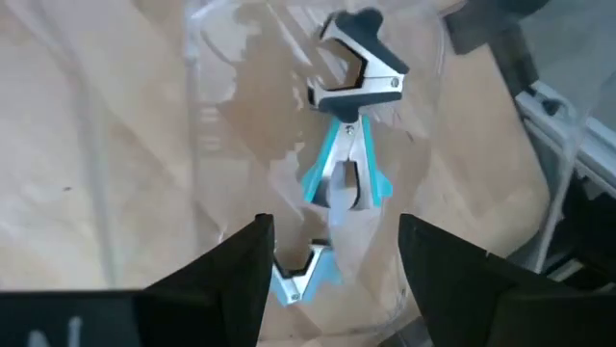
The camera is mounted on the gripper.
Depth estimate for point [121, 130], please. -> 16.9 centimeters
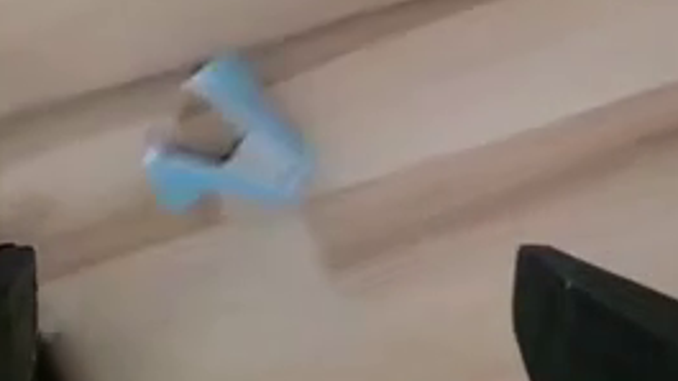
Depth estimate for point [42, 44], please. -> 28.5 centimeters
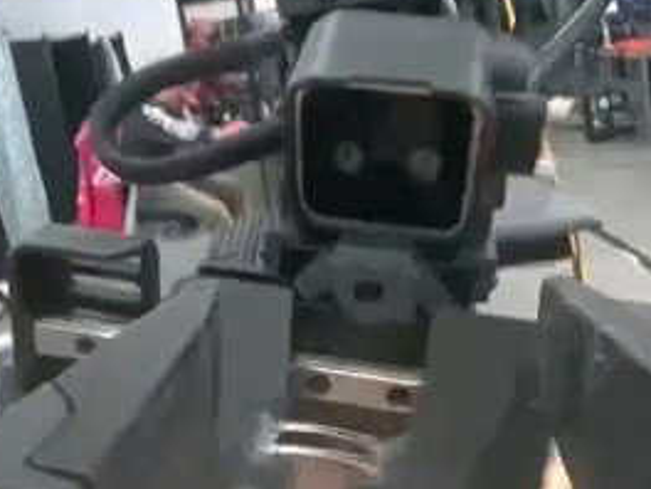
Depth estimate for point [348, 146], please. -> 19.2 centimeters
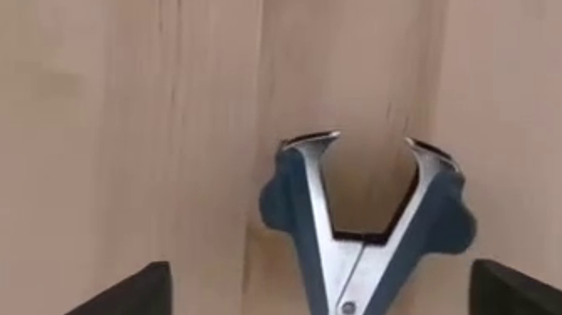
Depth estimate for point [161, 180], please. -> 16.1 centimeters
